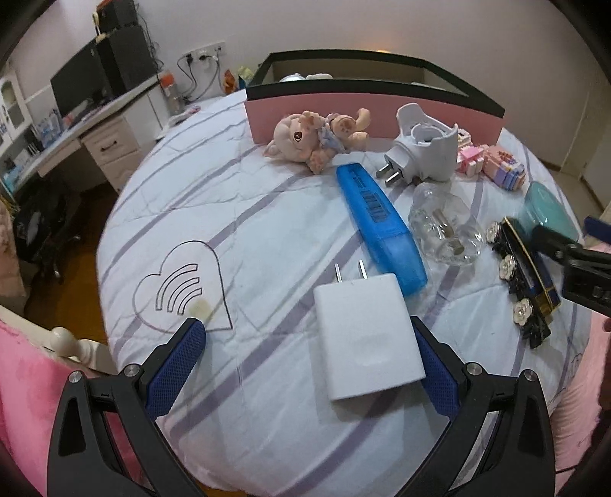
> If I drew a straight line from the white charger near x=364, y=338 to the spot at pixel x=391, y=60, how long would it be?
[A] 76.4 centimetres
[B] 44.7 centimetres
B
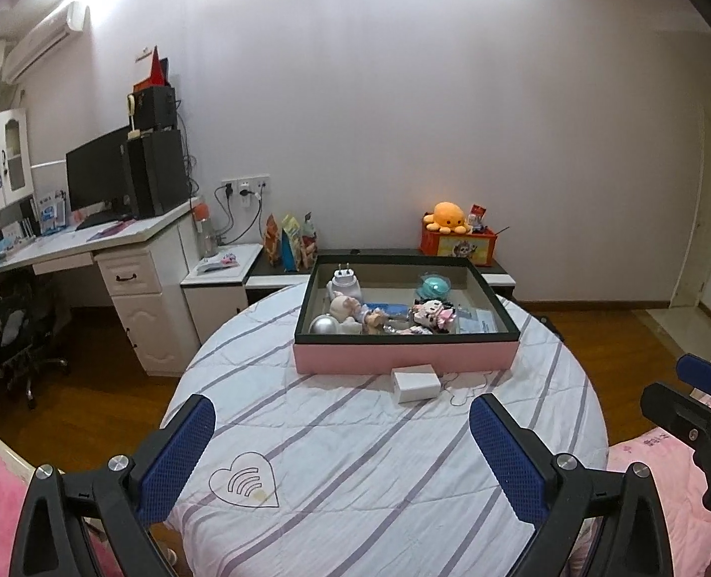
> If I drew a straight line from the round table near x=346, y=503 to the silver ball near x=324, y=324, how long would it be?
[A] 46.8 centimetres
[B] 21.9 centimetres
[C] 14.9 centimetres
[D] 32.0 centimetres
B
